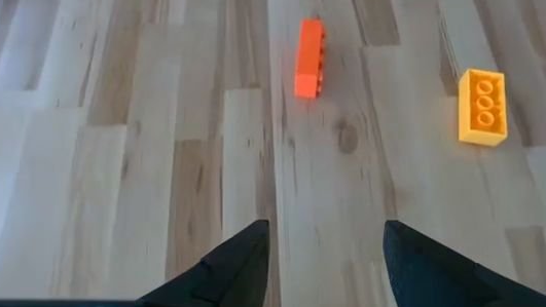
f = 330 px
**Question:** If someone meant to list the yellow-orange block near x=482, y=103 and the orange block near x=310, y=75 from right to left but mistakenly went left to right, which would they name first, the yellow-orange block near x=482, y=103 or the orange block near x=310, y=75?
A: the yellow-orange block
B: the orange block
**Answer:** B

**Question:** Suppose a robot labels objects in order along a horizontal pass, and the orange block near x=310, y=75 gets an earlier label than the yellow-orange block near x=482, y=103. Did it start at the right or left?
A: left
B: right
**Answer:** A

